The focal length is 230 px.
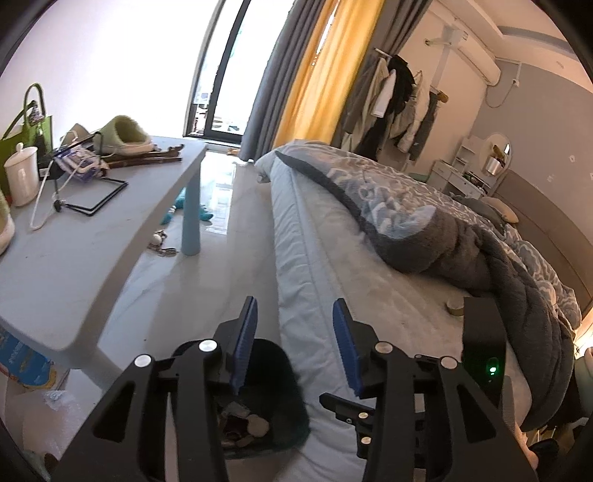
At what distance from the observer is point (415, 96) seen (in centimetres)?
144.6

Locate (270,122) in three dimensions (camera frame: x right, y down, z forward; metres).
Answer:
(-0.203, -1.013, 1.666)

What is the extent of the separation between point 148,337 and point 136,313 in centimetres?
10.4

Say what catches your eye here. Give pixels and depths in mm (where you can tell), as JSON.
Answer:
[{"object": "white mug", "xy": [21, 174]}, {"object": "bin", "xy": [274, 393], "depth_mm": 454}, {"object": "small round tin", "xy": [455, 307], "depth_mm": 375}, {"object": "grey low table", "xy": [93, 237]}, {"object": "bed", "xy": [371, 267], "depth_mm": 409}]

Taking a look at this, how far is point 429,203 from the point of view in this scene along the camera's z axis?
0.934 metres

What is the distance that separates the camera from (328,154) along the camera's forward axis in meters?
0.820

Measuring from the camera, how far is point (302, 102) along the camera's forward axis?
1566 millimetres

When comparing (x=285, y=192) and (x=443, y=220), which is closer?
(x=443, y=220)

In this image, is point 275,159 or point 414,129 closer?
point 275,159

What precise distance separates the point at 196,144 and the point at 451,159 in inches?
108.03

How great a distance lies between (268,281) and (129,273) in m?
0.665

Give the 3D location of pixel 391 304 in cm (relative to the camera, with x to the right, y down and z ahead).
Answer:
(15.7, 9.5, 34.0)

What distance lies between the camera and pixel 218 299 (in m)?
0.763

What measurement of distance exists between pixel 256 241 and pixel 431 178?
2.236m

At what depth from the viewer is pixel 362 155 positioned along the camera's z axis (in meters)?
1.757

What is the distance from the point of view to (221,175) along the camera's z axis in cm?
154.8

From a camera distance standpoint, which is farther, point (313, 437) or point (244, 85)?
point (244, 85)

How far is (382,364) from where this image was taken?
0.213ft
